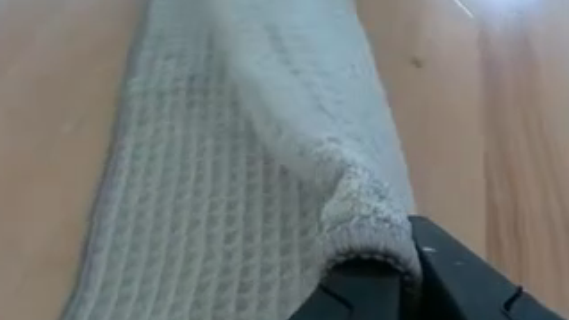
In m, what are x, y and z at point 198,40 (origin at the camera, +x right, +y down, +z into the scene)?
(-0.043, -0.062, 0.305)

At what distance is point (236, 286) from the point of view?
0.655 feet

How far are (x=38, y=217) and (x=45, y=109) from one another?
0.222ft

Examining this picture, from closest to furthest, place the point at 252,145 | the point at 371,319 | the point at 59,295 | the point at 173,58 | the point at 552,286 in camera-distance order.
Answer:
the point at 371,319 → the point at 552,286 → the point at 59,295 → the point at 252,145 → the point at 173,58

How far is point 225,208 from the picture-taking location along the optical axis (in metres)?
0.22

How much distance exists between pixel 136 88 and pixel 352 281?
0.23 m

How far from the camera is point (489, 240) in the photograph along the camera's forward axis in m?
0.20

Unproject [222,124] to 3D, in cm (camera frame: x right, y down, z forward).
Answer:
(-2.6, -1.6, 25.7)

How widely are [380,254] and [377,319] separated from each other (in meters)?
0.02

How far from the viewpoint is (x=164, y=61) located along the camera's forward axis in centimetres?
29.6

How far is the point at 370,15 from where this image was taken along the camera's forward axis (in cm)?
30.7

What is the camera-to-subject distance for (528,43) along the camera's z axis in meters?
0.27

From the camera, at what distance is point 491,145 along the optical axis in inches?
9.11

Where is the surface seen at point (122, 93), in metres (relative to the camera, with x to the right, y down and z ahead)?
(-0.077, -0.032, 0.286)

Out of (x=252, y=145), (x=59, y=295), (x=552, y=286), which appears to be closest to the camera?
(x=552, y=286)

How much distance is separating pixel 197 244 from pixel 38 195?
77 mm

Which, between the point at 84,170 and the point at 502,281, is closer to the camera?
the point at 502,281

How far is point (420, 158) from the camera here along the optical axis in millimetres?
232

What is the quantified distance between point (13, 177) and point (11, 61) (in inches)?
3.58

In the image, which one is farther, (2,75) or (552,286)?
(2,75)

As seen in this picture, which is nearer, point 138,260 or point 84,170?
point 138,260

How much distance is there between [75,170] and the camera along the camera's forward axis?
25.6cm
